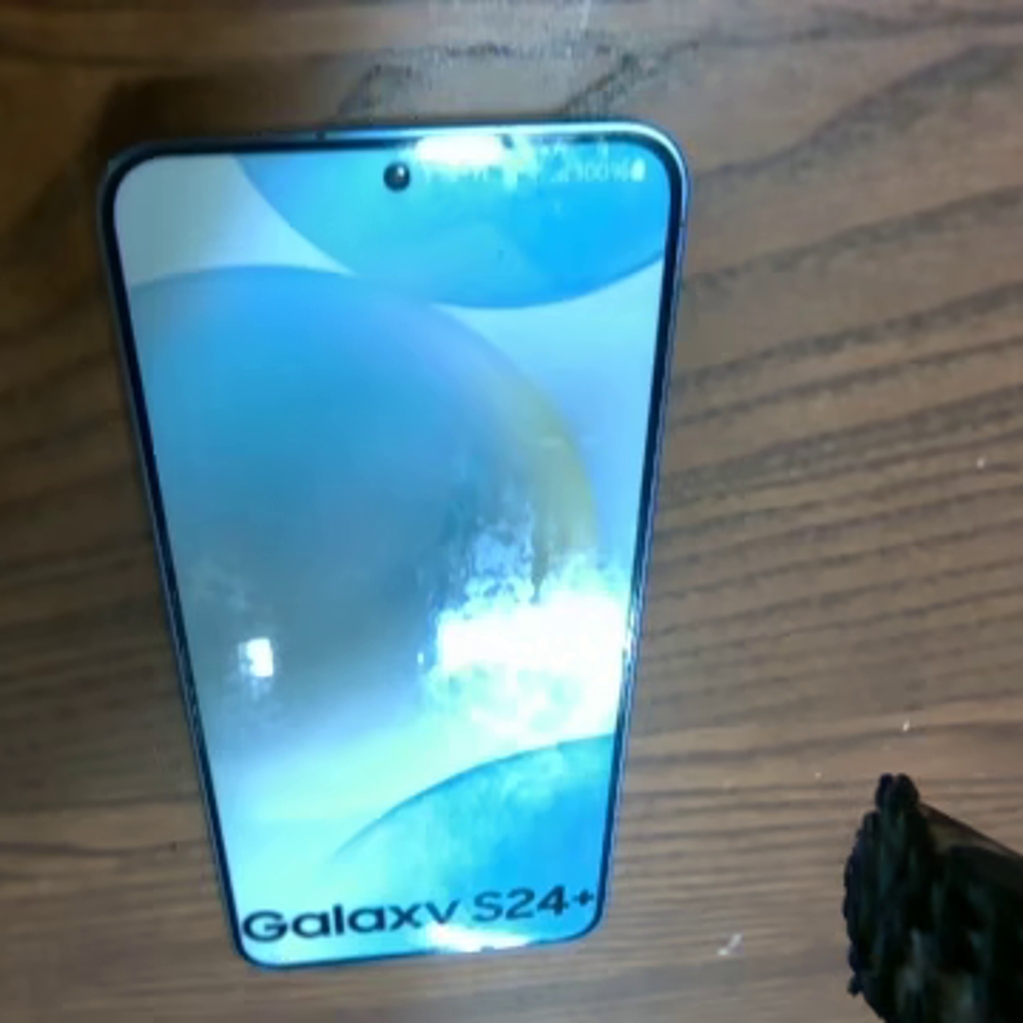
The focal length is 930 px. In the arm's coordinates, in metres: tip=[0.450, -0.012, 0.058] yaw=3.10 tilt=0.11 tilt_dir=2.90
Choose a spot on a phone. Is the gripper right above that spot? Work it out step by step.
Phone: pixel (399, 285)
Where the gripper would land: (387, 571)
Error right in the image ≈ 0.002 m
Error up in the image ≈ 0.045 m
Image right, in the arm's axes = (cos(yaw), sin(yaw)) = (cos(3.10), sin(3.10)) = (-0.999, 0.042)
Image up, in the arm's axes = (-sin(yaw), cos(yaw)) = (-0.042, -0.999)
Move = error right × image right + error up × image up = 0.002 × (-0.999, 0.042) + 0.045 × (-0.042, -0.999) = (-0.004, -0.045) m
New position = tip + move = (0.450, -0.012) + (-0.004, -0.045) = (0.446, -0.057) m
Length of the move = √((-0.004)² + (-0.045)²) = 0.045 m
Lined up (within 0.02 m)? 0.045 ≥ 0.02, so no
